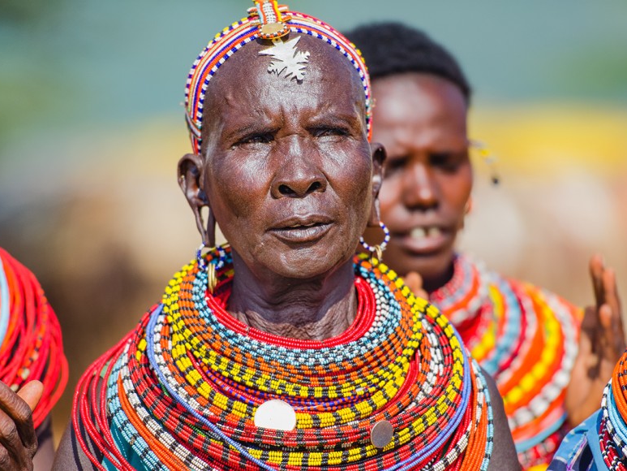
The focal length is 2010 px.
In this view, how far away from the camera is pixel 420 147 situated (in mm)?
9800

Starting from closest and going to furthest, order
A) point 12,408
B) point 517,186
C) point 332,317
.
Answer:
point 12,408, point 332,317, point 517,186

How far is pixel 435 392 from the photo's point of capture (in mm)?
6494

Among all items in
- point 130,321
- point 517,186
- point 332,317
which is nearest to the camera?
point 332,317

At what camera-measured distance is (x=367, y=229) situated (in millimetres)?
10119

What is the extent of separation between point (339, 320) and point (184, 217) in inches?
395

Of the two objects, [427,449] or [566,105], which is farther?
[566,105]

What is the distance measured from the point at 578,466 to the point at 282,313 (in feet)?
3.75

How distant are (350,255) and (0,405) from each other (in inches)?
52.0

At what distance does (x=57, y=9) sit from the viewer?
17.5 m

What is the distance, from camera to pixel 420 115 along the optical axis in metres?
9.87

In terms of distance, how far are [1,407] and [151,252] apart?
10638 millimetres

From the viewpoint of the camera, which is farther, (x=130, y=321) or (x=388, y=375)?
(x=130, y=321)

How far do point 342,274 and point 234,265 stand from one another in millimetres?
384

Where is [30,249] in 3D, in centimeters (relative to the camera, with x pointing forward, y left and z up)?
(1607, 227, -11)

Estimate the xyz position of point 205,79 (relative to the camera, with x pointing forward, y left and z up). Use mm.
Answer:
(6549, 352, 507)

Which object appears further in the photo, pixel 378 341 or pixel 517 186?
pixel 517 186

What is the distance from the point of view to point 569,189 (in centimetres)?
1942

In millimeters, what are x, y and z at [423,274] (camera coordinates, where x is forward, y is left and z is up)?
(10097, -550, -198)

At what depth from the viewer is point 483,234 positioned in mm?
18133

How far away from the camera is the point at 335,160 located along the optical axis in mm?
6372

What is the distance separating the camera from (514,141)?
20135mm

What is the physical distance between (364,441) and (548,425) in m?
3.42
